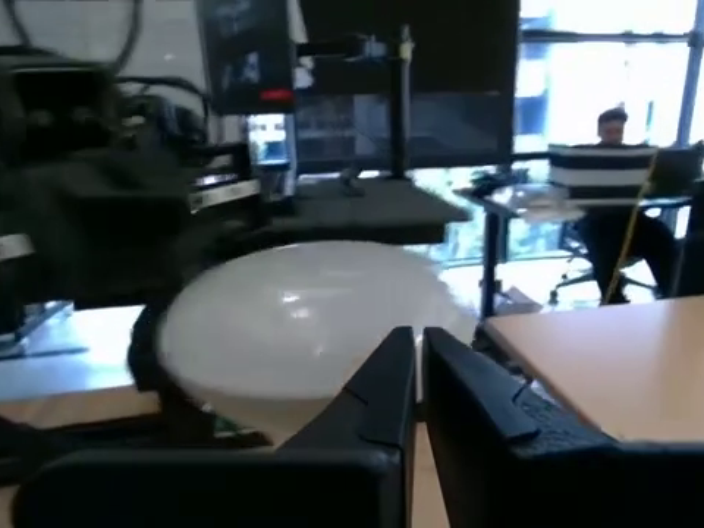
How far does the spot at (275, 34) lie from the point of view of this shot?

Approximately 34.0 in

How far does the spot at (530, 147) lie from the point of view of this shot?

Approximately 128.7 in

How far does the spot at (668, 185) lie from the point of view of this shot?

Approximately 80.0 in

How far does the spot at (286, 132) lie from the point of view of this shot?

Approximately 120.3 in

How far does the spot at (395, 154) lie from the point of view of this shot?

Approximately 51.3 in

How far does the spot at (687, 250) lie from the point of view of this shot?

Approximately 43.3 in

